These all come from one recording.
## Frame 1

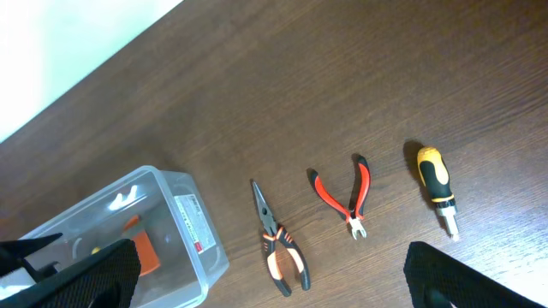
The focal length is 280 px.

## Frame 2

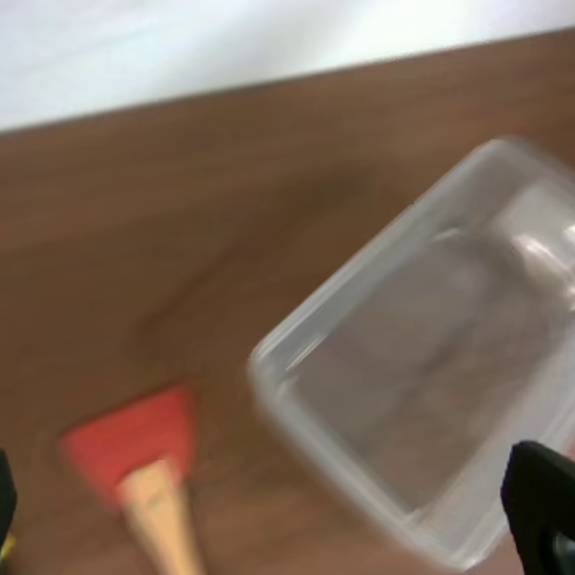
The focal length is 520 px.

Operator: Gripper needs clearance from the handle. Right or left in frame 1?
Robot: left
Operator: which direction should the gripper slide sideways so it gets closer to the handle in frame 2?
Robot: left
